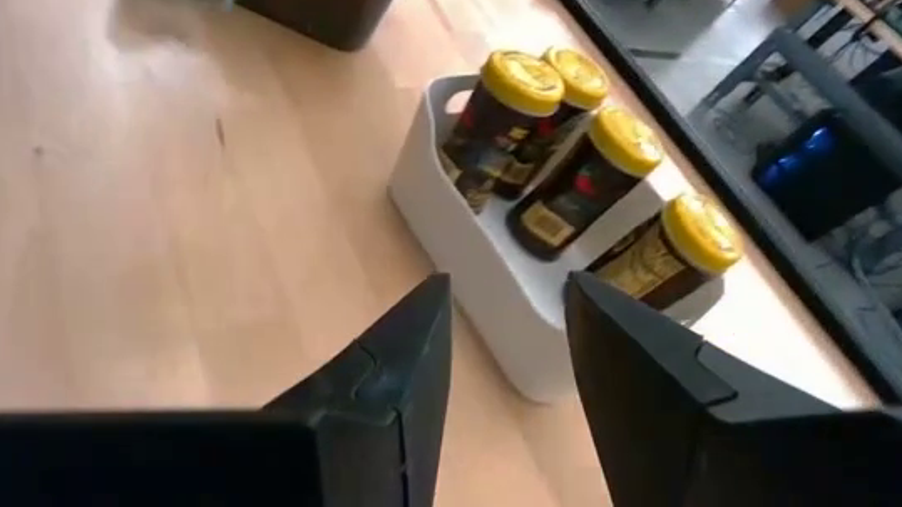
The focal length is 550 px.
Give the true size of the jar at column 618, row 154 along its longest axis. No need to be exact. -> 111 millimetres
Say the depth of the white tray. No need to be exact. -> 292 millimetres
How much jaw opening does the jar at column 618, row 154 require? No need to be exact. -> 40 millimetres
How far does the jar at column 618, row 154 lie from the point of view of this shot? No need to be exact. -> 314 millimetres
